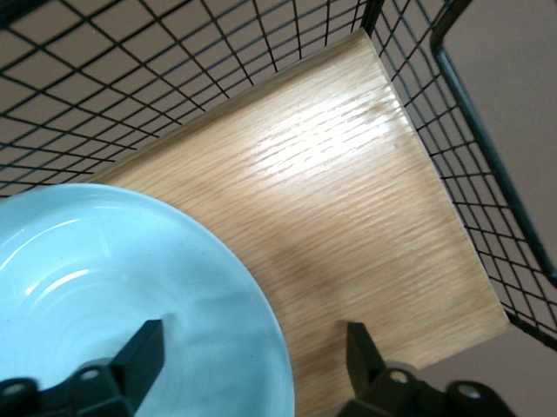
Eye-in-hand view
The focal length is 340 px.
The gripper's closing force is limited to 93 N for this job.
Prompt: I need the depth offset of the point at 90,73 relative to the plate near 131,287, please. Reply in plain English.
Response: 16.8 cm behind.

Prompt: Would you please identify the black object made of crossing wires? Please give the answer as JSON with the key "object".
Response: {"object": "wire mesh basket"}

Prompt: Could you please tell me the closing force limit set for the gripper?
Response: The gripper's closing force is limited to 93 N.

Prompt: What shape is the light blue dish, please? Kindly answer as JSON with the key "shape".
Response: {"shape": "round"}

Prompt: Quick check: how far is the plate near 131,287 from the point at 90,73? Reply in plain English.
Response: 26.6 cm or so.

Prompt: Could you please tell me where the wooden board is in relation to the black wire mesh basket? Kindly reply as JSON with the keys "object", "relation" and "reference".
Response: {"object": "wooden board", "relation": "in", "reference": "black wire mesh basket"}

